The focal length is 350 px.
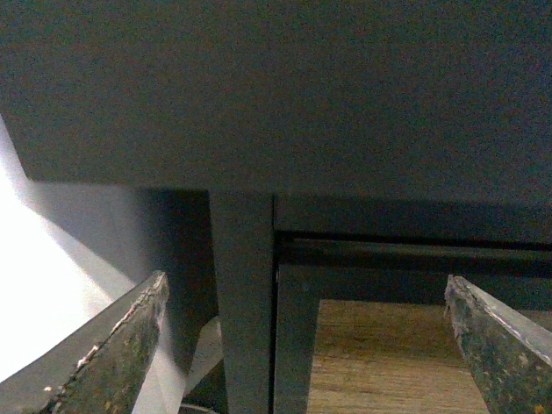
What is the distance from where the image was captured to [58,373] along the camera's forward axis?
6.2 centimetres

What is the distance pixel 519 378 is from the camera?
0.074 meters

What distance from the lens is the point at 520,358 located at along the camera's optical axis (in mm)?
74

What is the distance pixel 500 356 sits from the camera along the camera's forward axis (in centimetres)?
7.9

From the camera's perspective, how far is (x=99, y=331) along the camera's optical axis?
2.84 inches

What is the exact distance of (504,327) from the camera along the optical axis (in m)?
0.078

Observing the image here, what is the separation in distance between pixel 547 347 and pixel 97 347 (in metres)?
0.090

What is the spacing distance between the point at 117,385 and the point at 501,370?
86 mm

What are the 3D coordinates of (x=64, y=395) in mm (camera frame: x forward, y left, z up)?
(59, 36, -32)

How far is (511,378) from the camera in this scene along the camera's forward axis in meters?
0.076

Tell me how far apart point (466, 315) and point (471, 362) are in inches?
0.46

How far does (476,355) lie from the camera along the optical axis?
3.43 inches

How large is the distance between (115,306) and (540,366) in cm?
9.1

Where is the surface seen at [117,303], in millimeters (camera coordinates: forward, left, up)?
(82, 38, -23)

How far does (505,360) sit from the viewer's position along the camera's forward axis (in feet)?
0.255

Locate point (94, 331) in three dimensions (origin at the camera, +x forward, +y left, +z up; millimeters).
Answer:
(72, 38, -26)
